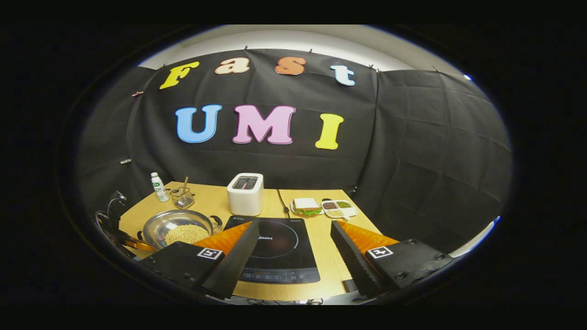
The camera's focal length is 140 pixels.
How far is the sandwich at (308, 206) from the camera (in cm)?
59.5
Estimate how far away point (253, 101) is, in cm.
73.7
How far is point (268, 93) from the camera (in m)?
0.73
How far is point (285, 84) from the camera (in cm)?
71.1
